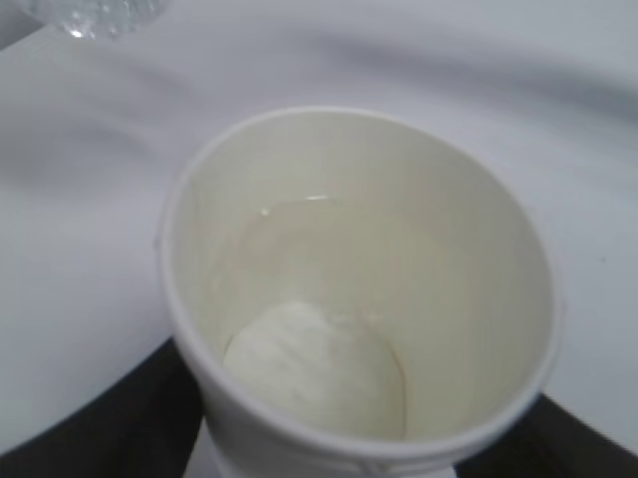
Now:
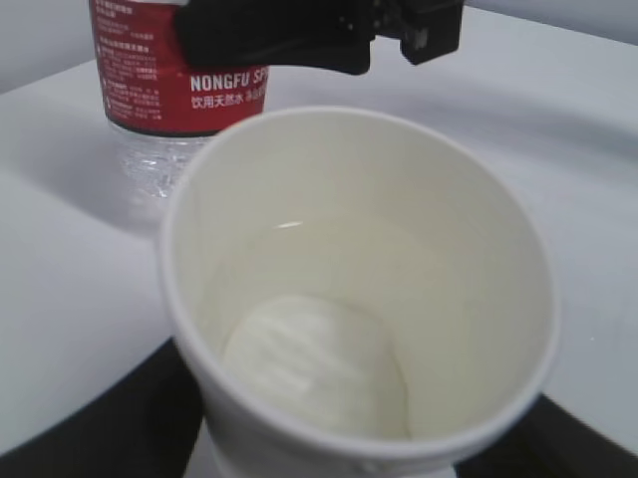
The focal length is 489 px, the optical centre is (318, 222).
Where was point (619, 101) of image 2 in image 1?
[594, 39]
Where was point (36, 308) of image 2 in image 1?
[3, 298]
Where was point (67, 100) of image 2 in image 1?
[25, 72]
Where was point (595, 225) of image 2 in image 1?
[543, 185]
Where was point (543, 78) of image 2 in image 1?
[519, 15]
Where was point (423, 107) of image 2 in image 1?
[387, 59]
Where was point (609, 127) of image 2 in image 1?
[577, 72]
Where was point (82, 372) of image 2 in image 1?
[46, 358]
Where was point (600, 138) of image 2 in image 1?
[566, 86]
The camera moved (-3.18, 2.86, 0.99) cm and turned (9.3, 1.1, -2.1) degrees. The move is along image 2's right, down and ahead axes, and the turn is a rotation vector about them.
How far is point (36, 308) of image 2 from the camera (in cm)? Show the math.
Same point in image 1: (3, 298)
Lens distortion: small
Corrected for the turn = (3, 298) rotated by (-9.3, -1.1, 2.1) degrees = (-27, 371)
Disparity in x = -27 - 36 = -63 px
Pixels from centre = -27 - 318 = -345 px
Depth = (focal length × move right - pixels from centre × move ahead) / disparity = (489 × (-3.18) - (-345) × 0.99) / (-63) = (-1555.02 - (-341.55)) / (-63) = -1213.47 / (-63) = 19.3 cm
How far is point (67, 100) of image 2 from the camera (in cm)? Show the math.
Same point in image 1: (25, 72)
Lens distortion: small
Corrected for the turn = (25, 72) rotated by (-9.3, -1.1, 2.1) degrees = (27, 144)
Disparity in y = 144 - 100 = 44 px
Pixels from centre = 144 - 222 = -78 px
Depth = (focal length × move down - pixels from centre × move ahead) / disparity = (489 × 2.86 - (-78) × 0.99) / 44 = (1398.54 - (-77.22)) / 44 = 1475.76 / 44 = 33.5 cm
